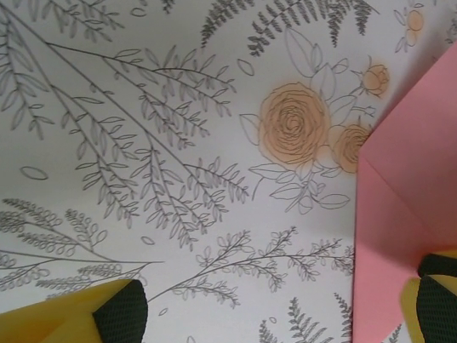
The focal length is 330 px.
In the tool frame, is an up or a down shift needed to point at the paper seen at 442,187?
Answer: Move the gripper down.
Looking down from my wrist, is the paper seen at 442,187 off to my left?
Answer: No.
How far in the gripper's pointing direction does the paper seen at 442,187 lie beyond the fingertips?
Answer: Around 9.8 cm to go.
